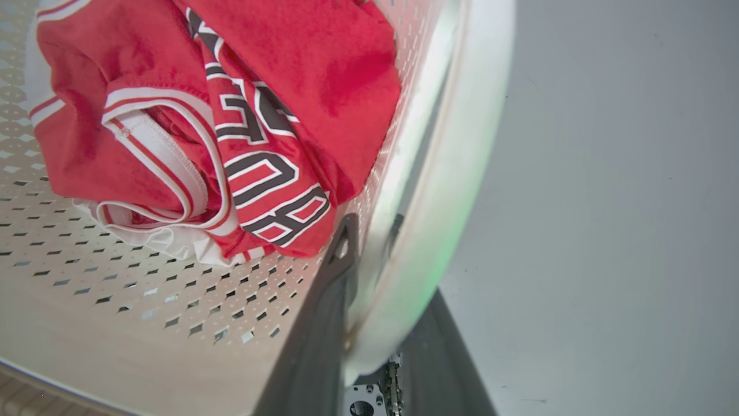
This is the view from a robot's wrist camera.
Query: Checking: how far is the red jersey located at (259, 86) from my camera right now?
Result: About 0.155 metres from the camera.
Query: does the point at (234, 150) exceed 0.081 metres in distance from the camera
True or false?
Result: true
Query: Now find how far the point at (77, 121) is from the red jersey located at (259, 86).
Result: Approximately 0.114 metres.
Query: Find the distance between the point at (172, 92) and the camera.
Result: The camera is 0.164 metres from the point at (172, 92).
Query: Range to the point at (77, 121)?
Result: It's about 0.163 metres away.
